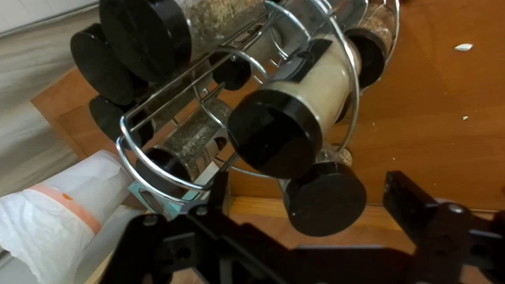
real distance the large black cap at (274, 129) to the jar at (109, 77) = 4 inches
depth at the jar at (109, 77) = 6 inches
